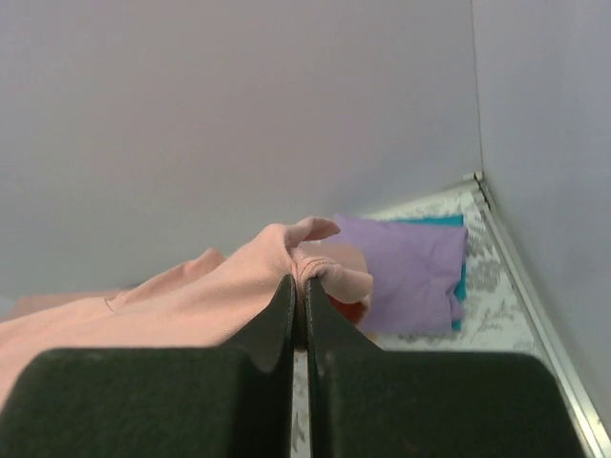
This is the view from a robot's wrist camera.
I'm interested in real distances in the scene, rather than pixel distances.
The distance of point <585, 330> from point <95, 135> is about 74 cm.
Relative to the camera, point <265, 199> sits at a depth of 75 cm.
Looking through the camera, point <144, 86> is about 54 cm away.
Measured from the camera, point <585, 330> is 43 cm away.
Seen from the camera, point <586, 191> lies at a depth of 33 cm.
Straight-line distance, point <229, 51> to point <203, 232>: 42 cm.
Point <229, 51> sits 51 cm from the camera.
